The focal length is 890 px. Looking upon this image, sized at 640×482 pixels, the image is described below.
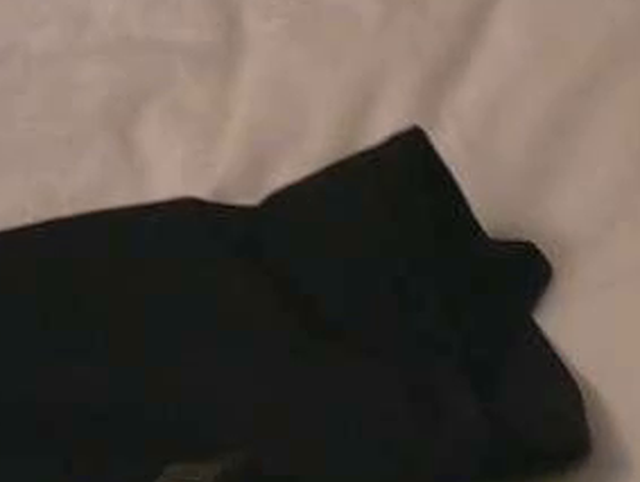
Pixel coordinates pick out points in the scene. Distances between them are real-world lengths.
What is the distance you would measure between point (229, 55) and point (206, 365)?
19.7 cm

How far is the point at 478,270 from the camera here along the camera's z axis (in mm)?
299

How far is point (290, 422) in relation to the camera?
0.889ft

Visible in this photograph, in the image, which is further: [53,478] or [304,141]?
[304,141]

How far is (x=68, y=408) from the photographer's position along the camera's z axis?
0.964 feet

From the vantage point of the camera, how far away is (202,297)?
1.017 ft

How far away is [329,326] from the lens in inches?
11.63

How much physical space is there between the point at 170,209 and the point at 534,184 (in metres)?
0.14

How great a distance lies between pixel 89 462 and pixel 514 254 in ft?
0.51

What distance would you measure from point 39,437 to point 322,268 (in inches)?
4.14

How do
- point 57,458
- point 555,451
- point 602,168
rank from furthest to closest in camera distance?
point 602,168 → point 57,458 → point 555,451

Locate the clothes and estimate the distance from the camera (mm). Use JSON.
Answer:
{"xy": [163, 374], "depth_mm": 293}

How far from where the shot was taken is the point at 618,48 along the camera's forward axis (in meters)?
0.36

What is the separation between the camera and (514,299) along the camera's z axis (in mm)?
296

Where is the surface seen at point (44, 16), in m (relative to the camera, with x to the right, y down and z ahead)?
(-0.146, -0.119, 0.495)

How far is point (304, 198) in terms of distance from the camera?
32.6 centimetres

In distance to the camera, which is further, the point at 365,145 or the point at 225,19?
the point at 225,19

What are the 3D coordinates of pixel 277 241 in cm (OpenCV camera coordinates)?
(-1.5, 0.0, 32.1)
